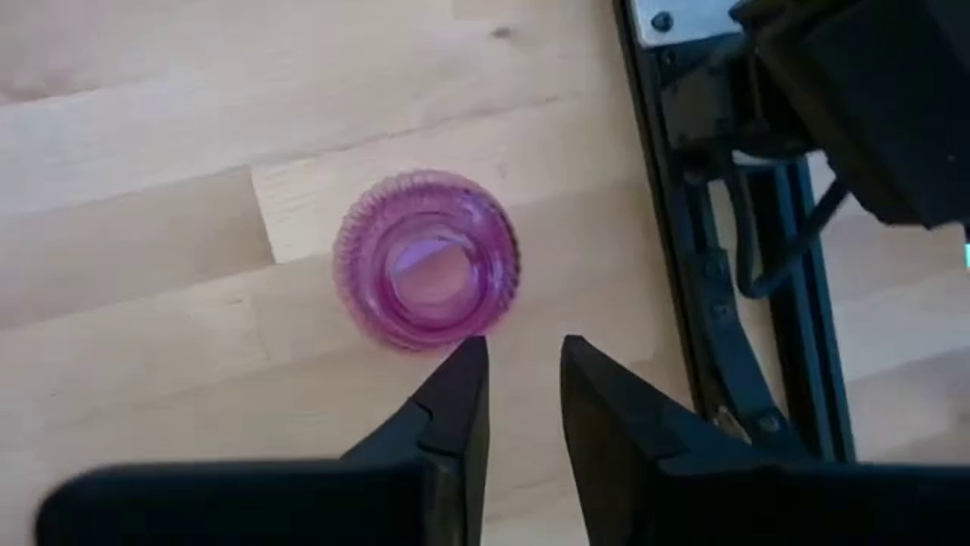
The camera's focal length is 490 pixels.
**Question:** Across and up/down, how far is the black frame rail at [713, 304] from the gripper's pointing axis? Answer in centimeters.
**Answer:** right by 10.2; down by 4.3

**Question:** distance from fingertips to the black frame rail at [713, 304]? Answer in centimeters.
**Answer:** 16.5

